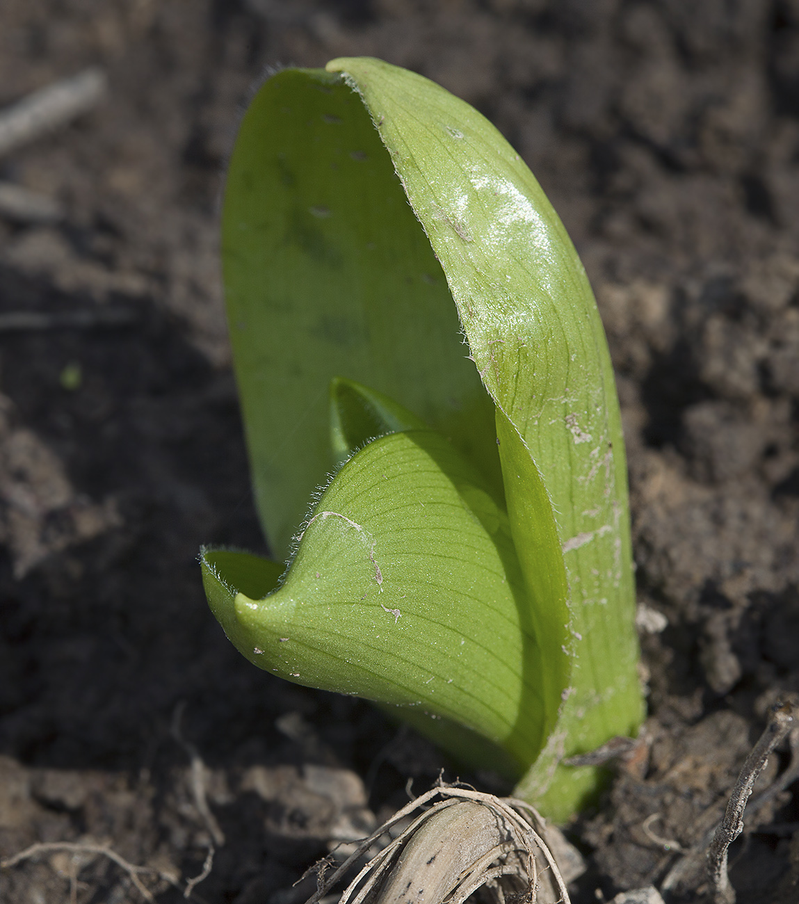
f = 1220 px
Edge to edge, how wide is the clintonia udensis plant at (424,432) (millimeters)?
My estimate is 43 millimeters.
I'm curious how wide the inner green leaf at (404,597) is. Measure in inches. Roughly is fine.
1 inch
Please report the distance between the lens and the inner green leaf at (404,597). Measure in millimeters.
Close to 107 millimeters.
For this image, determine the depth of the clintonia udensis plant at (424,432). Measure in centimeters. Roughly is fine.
12 centimeters.
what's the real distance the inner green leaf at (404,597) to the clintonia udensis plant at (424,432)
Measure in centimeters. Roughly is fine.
It's about 2 centimeters.
